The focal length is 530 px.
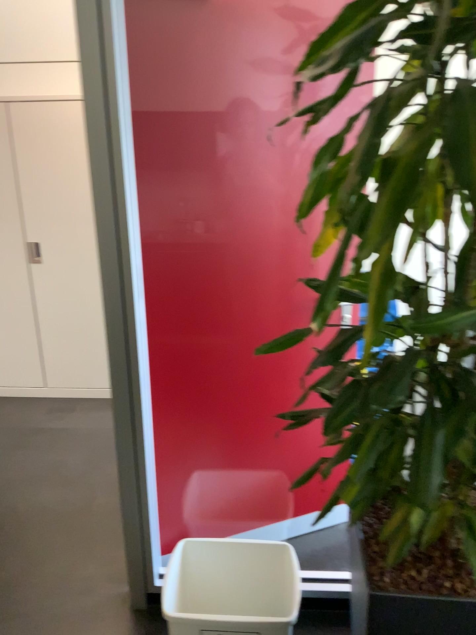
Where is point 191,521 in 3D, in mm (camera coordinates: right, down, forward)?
(-182, 832, 2082)

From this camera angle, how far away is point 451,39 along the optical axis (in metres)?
0.86

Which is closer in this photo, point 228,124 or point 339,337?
point 339,337

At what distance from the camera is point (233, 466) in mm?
2078

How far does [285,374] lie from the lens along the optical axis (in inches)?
80.7

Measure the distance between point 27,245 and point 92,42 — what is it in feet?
6.97

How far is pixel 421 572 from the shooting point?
1100 millimetres

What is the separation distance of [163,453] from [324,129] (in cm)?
130

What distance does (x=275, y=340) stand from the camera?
110 centimetres

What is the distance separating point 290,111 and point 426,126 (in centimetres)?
110

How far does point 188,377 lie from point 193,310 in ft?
0.82

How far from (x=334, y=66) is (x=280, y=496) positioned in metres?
1.82

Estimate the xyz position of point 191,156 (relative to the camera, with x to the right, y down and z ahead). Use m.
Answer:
(-0.15, -0.49, 1.68)

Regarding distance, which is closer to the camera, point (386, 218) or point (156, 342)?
point (386, 218)

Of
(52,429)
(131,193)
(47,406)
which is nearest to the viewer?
(131,193)

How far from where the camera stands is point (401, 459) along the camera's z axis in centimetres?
100

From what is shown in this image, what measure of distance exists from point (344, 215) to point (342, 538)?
5.90ft

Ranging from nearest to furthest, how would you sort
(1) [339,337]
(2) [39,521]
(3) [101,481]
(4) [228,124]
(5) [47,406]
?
(1) [339,337], (4) [228,124], (2) [39,521], (3) [101,481], (5) [47,406]

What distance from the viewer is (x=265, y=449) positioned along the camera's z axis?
211 centimetres

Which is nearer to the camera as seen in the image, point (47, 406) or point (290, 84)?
point (290, 84)

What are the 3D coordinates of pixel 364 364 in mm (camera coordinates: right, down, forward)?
(263, 112, 1087)

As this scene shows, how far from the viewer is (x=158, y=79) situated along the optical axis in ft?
5.17

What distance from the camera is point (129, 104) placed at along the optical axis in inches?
61.1
